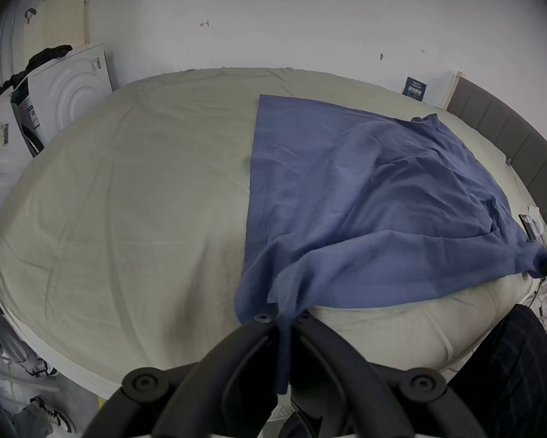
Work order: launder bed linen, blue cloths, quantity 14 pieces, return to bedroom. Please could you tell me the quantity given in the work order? 14 pieces
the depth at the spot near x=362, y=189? ~195 mm
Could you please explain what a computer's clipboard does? It temporarily holds copied or cut data so that it can be pasted elsewhere.
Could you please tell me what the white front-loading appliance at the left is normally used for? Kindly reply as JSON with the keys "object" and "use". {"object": "washing machine", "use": "washing clothes and linen"}
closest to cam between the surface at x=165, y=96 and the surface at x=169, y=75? The surface at x=165, y=96
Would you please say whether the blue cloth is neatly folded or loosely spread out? Loosely spread out
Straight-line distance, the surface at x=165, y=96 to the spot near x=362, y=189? ~573 mm
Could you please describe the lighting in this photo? Rather dim and muted
